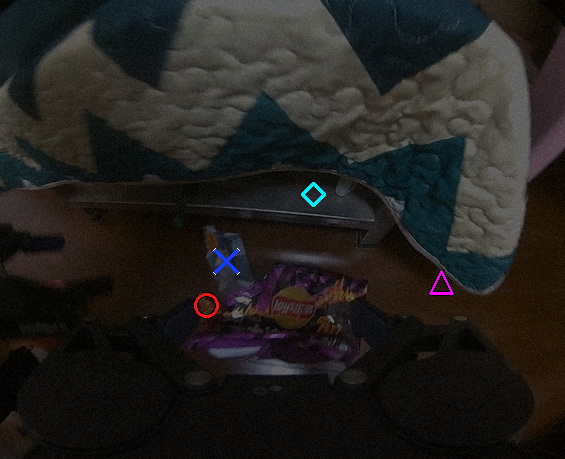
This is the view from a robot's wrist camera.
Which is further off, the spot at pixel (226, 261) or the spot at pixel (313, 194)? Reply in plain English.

I think the spot at pixel (226, 261).

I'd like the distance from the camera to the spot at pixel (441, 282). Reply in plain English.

It's about 39.6 cm away.

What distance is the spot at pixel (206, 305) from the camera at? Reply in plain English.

About 39.3 cm from the camera.

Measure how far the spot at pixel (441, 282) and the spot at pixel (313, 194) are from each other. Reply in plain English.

I get 28.2 cm.

